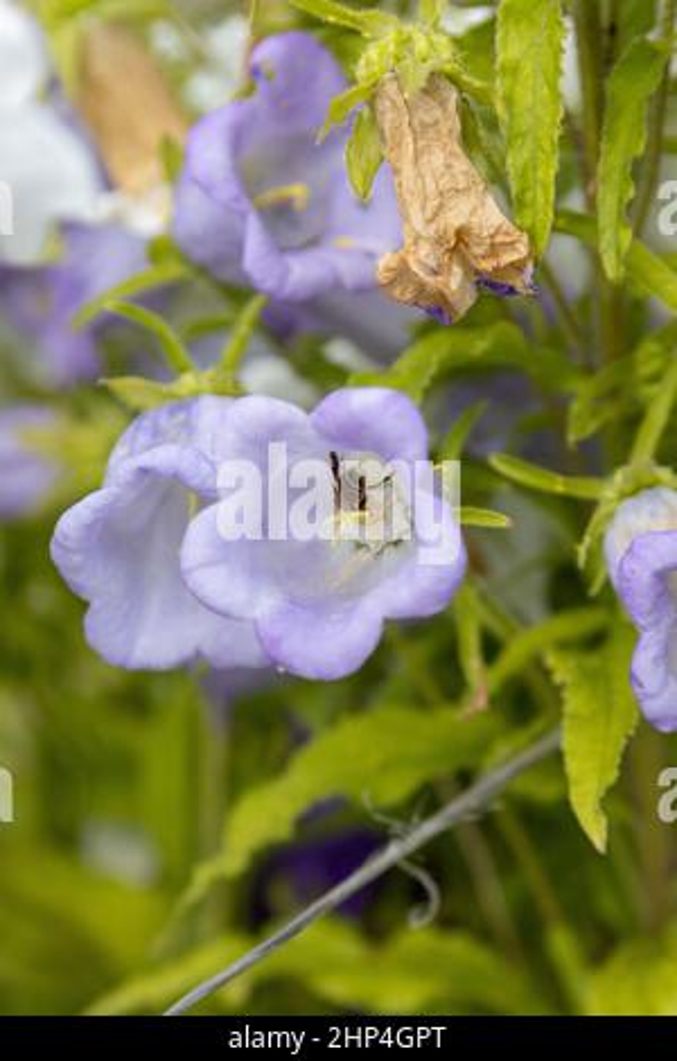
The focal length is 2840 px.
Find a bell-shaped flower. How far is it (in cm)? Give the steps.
Location: (323, 529)
Edges: (294, 673), (355, 389)
Size in the image = sqrt((355 - 294)^2 + (673 - 389)^2) = 290 px
Actual size: about 5.1 cm
Distance = focal length * actual size / size in the image = 2840 * 5.1 / 290 = 49.9 cm
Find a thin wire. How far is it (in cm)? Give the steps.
Location: (382, 863)
Edges: (170, 1012), (558, 737)
Size in the image = sqrt((558 - 170)^2 + (1012 - 737)^2) = 476 px
Actual size: about 9.2 cm
Distance = focal length * actual size / size in the image = 2840 * 9.2 / 476 = 54.9 cm
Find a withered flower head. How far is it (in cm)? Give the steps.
Location: (443, 208)
Edges: (396, 75), (470, 305)
Size in the image = sqrt((470 - 396)^2 + (305 - 75)^2) = 242 px
Actual size: about 4.1 cm
Distance = focal length * actual size / size in the image = 2840 * 4.1 / 242 = 48.1 cm
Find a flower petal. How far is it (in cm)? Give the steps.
Location: (321, 637)
Edges: (260, 637), (380, 637)
Size in the image = 380 - 260 = 120 px
Actual size: about 2.1 cm
Distance = focal length * actual size / size in the image = 2840 * 2.1 / 120 = 49.7 cm
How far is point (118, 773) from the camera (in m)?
0.786
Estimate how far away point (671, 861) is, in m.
0.623
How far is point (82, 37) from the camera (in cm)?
68.3
